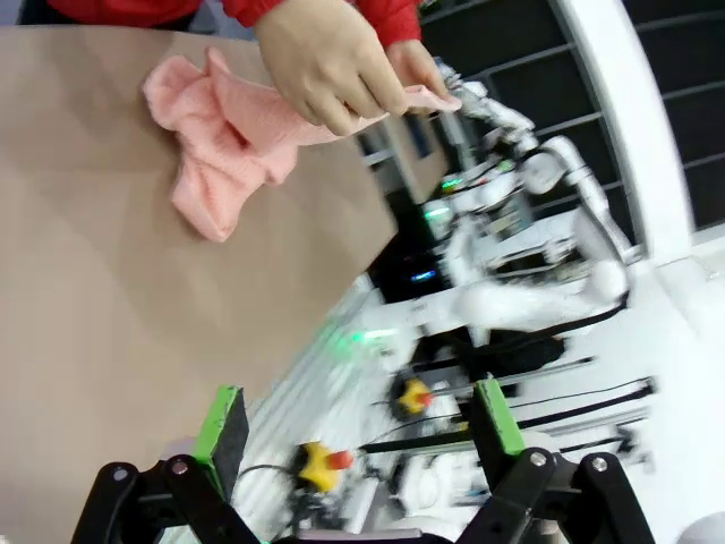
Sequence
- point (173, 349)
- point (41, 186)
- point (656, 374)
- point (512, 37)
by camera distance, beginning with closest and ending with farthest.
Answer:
point (41, 186) → point (173, 349) → point (656, 374) → point (512, 37)

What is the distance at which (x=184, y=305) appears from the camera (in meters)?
0.484

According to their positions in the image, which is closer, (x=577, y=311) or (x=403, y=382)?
(x=577, y=311)

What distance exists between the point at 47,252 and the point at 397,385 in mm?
1017

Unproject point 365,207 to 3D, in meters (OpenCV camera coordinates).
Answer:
(0.010, -0.187, 1.081)

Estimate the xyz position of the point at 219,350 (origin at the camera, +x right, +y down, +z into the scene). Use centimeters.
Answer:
(-18.9, 9.6, 51.7)

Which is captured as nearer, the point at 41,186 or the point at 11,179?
the point at 11,179

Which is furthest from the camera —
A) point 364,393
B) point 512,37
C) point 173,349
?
point 512,37

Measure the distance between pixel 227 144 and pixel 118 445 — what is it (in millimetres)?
424

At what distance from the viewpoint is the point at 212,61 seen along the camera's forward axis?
0.507 meters

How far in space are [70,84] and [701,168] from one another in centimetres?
546.5

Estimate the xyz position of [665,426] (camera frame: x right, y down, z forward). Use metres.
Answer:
(2.200, 1.072, 2.257)

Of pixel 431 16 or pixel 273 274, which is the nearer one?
pixel 273 274

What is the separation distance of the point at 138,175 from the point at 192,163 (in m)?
0.085

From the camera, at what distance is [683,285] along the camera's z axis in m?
3.502

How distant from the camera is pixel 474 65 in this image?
4.173m

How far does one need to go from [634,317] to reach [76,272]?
450.4cm

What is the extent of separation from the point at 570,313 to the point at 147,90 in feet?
3.321

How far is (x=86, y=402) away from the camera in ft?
1.094

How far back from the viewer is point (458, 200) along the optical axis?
6.863 feet

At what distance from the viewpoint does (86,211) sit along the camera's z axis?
384mm

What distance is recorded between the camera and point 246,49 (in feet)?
2.498

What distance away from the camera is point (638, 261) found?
4334 mm
